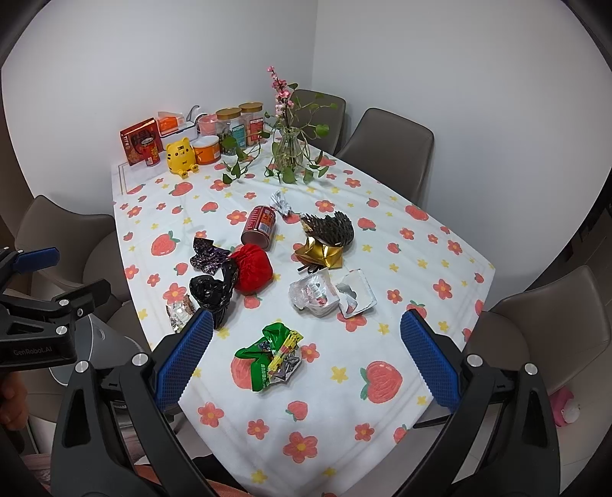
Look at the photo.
Query: Please estimate how far the purple wrapper at [207, 256] lies from the tipped red can at [259, 228]. I need it in meters. Return JSON.
Result: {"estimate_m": 0.130}
Query: As seen in the photo, which lies farther from the camera: point [347, 102] or the red crumpled ball at [251, 272]? Return JSON.
Result: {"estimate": "point [347, 102]"}
Query: Order the black bag at [212, 294] and the tipped red can at [259, 228] by distance to the camera: which is closest? Return JSON.
Result: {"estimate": "black bag"}
Query: The green wrapper at [270, 356] and the purple wrapper at [207, 256]: which one is nearer to the camera? Return JSON.
Result: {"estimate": "green wrapper"}
Query: distance camera point [122, 123]
I need it in meters. Return JSON.
Result: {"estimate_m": 0.718}
Query: Which is the closer of the two, point [365, 204] or point [177, 322]? Return JSON.
Result: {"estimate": "point [177, 322]"}
Query: the depth at point [280, 225]? I need it in meters. Return JSON.
Result: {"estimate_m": 0.588}
Query: Okay, point [389, 96] versus point [385, 385]: which one's closer to the camera? Return JSON.
Result: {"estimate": "point [385, 385]"}
